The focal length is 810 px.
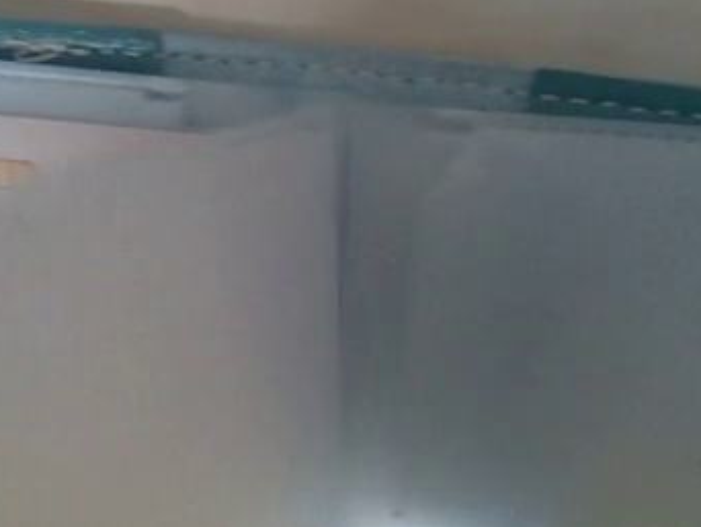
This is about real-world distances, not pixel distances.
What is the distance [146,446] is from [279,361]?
23mm

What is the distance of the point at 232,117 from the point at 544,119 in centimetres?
3.7

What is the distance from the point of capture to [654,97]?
92 mm

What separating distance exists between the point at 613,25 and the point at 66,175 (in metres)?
0.068

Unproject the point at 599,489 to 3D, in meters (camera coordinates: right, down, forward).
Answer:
(0.033, 0.030, 0.106)

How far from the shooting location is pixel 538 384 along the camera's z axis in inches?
4.06

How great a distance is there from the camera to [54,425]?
11.1 centimetres

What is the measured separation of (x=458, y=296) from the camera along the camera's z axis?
0.332 ft

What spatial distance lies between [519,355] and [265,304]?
33 millimetres

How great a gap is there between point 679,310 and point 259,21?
0.061 metres

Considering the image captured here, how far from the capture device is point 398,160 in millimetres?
97

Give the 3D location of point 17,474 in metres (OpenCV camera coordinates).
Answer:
(-0.049, 0.031, 0.115)

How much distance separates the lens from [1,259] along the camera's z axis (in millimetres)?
106

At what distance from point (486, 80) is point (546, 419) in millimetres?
43

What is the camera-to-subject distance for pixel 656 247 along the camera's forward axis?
97mm

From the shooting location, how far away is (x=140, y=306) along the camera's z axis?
105mm

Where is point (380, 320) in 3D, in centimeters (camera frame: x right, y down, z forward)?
(0.4, 0.7, 10.3)

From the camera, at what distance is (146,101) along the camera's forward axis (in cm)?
9.8
